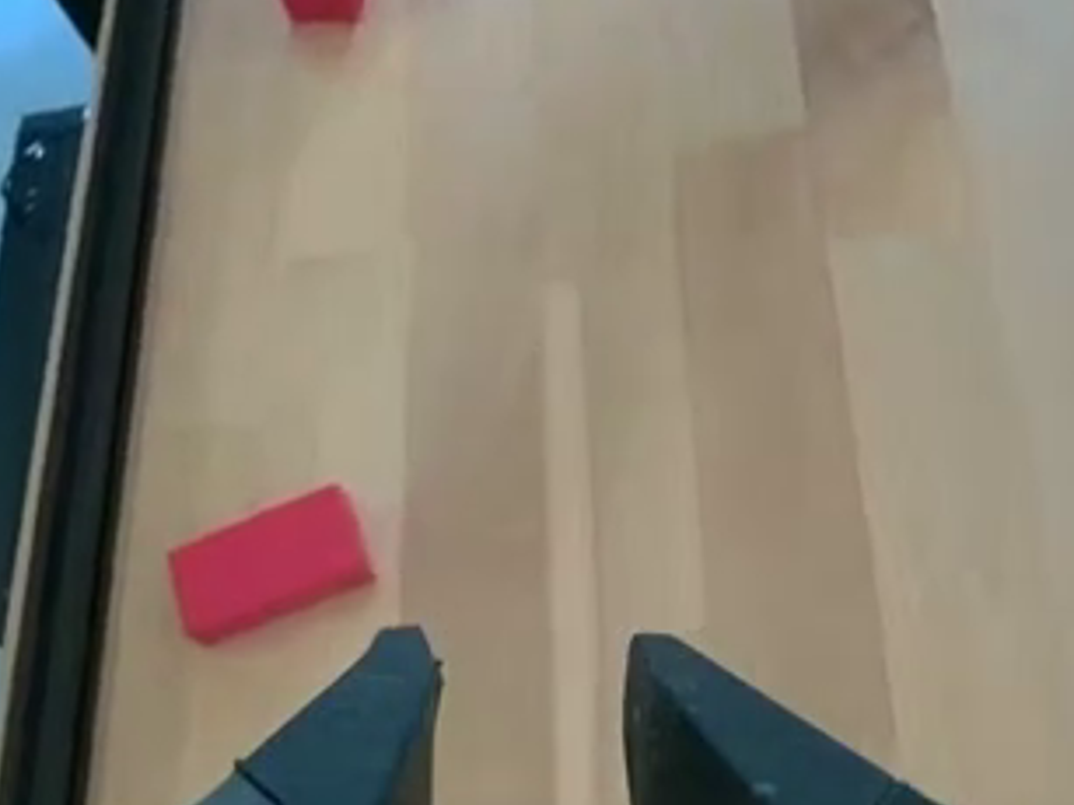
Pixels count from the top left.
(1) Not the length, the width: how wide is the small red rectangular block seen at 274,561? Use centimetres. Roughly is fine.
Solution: 3
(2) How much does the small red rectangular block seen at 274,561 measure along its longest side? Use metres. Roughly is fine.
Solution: 0.06
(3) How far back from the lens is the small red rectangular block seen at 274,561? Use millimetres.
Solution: 356
